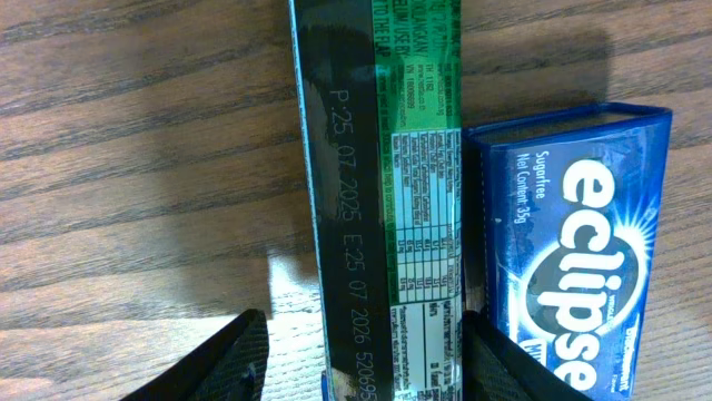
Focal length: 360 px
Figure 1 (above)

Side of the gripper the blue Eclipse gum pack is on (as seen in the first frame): right
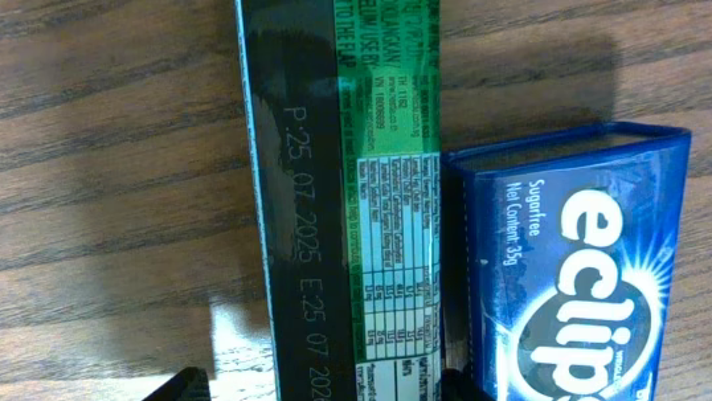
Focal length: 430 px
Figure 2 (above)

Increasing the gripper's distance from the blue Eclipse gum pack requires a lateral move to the left.
